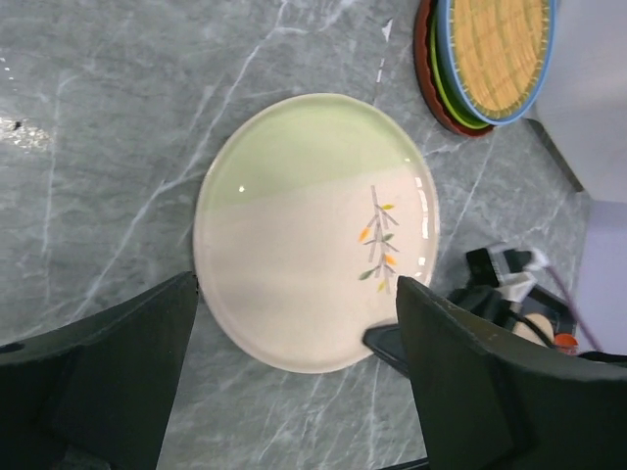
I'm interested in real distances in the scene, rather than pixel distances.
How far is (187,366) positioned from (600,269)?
30.59 inches

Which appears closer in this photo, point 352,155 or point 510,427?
point 510,427

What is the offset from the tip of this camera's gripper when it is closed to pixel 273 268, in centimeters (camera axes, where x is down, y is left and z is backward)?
(0.6, 2.3, -14.2)

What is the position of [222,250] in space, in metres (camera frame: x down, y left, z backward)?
(0.009, 0.062, -0.268)

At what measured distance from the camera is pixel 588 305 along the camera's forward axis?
71.9 cm

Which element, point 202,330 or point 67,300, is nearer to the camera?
point 67,300

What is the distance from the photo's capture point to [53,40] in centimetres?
20.0

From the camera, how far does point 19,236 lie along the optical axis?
199 mm

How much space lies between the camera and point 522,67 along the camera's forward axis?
432mm

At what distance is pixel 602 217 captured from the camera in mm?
728

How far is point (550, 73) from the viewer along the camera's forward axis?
0.480m

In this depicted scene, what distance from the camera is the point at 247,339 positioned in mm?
282

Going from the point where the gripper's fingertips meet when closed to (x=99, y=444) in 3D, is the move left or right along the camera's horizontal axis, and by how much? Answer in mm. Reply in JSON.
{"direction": "left", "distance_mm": 40}

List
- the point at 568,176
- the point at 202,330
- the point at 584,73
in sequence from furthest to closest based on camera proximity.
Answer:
the point at 568,176, the point at 584,73, the point at 202,330

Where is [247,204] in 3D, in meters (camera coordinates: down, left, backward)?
(-0.024, 0.046, -0.274)

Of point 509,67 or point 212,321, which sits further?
point 509,67

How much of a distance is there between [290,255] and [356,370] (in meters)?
0.141

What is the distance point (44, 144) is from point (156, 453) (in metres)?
0.174

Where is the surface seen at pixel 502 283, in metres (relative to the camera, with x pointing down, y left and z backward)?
(0.043, -0.178, -0.358)

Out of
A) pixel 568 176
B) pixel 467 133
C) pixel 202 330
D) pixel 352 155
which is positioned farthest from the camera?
pixel 568 176

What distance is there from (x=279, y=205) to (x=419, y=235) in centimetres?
16.2

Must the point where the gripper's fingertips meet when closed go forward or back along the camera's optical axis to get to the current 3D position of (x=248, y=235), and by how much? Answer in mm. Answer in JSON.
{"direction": "forward", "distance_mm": 128}

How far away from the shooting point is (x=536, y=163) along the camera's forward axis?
559 mm

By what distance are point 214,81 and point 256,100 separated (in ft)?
0.107

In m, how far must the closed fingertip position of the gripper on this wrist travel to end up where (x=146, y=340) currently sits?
0.061

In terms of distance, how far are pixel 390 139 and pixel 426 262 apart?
128mm

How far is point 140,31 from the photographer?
8.87 inches
